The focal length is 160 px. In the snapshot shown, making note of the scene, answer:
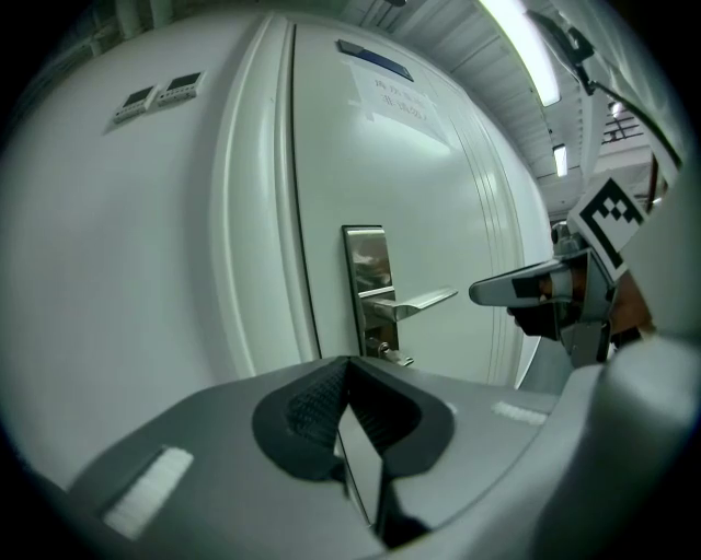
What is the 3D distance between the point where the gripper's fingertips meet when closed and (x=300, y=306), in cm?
12.1

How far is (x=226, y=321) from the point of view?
0.507 feet

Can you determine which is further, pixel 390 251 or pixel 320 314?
pixel 390 251

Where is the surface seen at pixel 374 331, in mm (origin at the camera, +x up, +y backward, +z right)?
(-75, -235, 35)

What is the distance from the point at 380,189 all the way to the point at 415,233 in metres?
0.10

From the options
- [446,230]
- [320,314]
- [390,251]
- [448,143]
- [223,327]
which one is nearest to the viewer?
[223,327]

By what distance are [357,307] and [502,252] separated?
2.004 feet

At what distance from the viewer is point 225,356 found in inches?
6.23

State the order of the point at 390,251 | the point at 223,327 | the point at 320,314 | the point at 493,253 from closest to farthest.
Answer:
the point at 223,327 < the point at 320,314 < the point at 390,251 < the point at 493,253

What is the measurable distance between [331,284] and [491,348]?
0.59m

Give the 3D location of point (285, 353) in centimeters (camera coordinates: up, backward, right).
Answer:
(-9.0, -18.7, -8.1)

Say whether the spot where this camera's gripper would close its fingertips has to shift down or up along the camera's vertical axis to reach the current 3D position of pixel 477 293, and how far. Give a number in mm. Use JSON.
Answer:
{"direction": "up", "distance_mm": 40}

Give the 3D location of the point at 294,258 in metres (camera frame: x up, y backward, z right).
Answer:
(0.029, -0.202, -0.072)

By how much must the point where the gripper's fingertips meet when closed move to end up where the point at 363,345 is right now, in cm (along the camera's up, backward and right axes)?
(-4.0, -12.2, 1.0)

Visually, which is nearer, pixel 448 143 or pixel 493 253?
pixel 448 143

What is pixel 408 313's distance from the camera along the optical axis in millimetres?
197

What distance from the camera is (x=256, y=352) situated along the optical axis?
16.7 cm

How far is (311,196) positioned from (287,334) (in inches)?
7.28

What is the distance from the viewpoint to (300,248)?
20.7 centimetres

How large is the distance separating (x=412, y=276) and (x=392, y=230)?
87mm

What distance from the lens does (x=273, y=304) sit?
183mm

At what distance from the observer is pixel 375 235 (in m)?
0.24

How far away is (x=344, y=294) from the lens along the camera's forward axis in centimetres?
22.7

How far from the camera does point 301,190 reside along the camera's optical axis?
203 mm

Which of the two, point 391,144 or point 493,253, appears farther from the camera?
point 493,253

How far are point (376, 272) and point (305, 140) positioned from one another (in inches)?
9.16

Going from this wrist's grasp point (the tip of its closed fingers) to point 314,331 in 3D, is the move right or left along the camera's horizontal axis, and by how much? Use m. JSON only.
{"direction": "left", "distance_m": 0.056}
